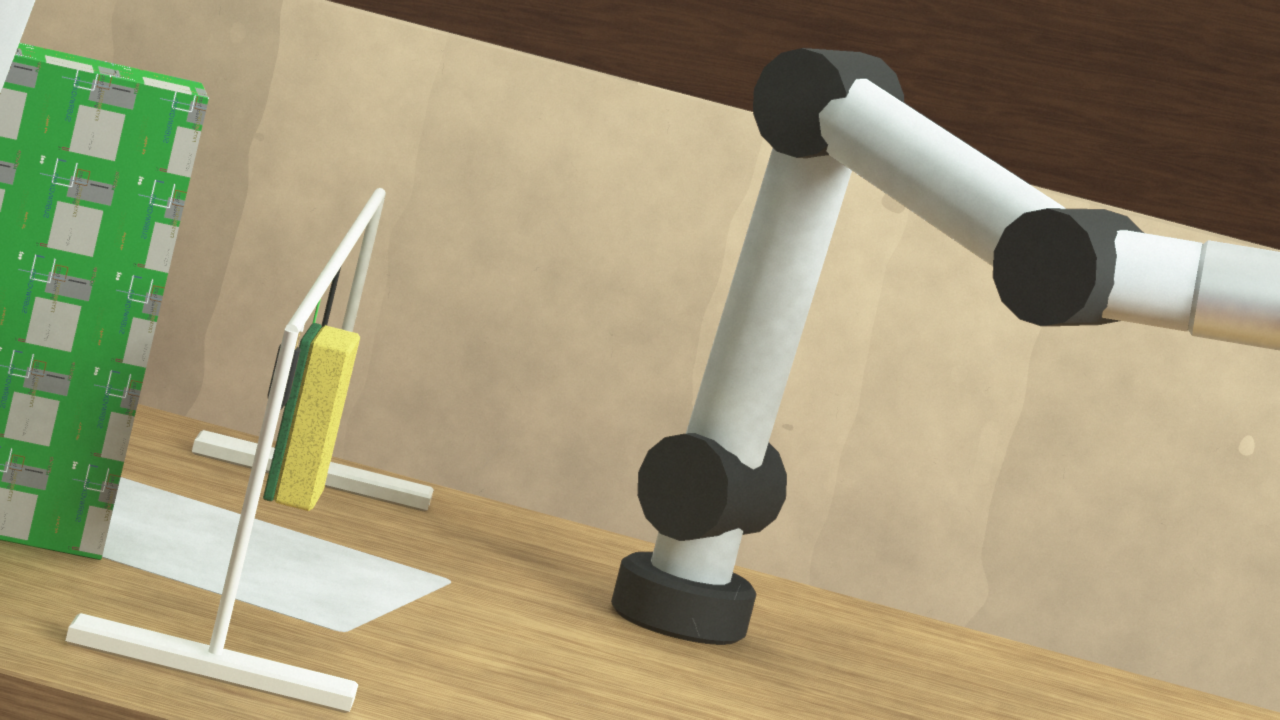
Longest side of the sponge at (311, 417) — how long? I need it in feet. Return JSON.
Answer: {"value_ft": 0.3}
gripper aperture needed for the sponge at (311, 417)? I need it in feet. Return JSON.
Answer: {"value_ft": 0.1}
